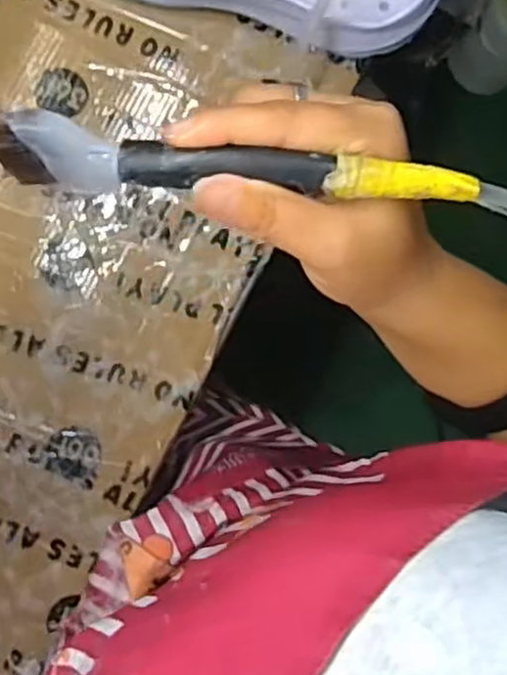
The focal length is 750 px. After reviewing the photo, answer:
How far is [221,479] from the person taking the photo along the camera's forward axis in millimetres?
478

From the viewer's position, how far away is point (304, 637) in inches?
9.62

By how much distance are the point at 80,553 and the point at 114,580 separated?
34mm

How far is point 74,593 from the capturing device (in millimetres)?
469

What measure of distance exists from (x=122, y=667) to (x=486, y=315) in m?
0.20

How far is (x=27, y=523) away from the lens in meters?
0.47

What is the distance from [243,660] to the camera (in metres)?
0.25

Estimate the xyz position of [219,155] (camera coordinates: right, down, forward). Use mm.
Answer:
(-12, -63, 258)

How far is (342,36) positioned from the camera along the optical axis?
474 millimetres

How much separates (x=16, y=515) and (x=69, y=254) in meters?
0.17

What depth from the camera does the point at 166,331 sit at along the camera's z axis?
1.594ft

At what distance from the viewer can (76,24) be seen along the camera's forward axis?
0.48 m

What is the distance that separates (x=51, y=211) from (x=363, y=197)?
271mm

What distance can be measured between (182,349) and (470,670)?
0.969 ft

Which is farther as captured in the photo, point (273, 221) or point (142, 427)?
point (142, 427)

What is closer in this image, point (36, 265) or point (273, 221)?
point (273, 221)

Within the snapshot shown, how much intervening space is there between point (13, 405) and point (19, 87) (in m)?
0.20

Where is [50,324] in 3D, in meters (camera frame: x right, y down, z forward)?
(-0.129, -0.009, 0.476)

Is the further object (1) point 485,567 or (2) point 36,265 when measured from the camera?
(2) point 36,265

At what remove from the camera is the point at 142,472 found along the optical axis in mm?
479

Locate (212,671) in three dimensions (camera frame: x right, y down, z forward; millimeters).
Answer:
(-13, 108, 248)
